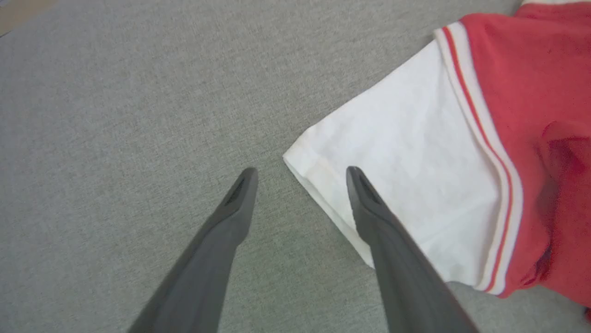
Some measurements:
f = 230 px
Of the surface at <539, 140> and the surface at <378, 233>, nearest the camera position is the surface at <378, 233>.
The surface at <479, 59> appears at a camera distance of 14.0 cm.
The camera sees the surface at <435, 127> at a depth of 13.9 cm.
The range from the camera to the surface at <444, 214> is 13.4 cm.
In this image, the depth of the surface at <189, 206> is roughly 14.5 cm.
